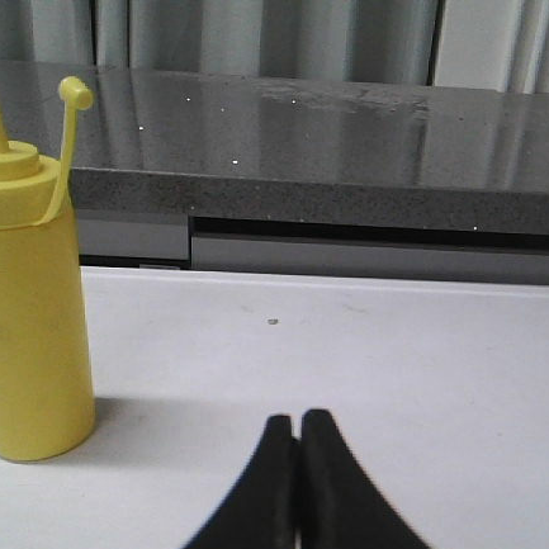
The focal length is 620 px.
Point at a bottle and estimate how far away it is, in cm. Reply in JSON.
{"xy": [4, 212], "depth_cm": 29.6}
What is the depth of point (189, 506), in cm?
33.9
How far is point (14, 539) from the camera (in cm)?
31.3
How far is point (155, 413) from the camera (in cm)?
40.6
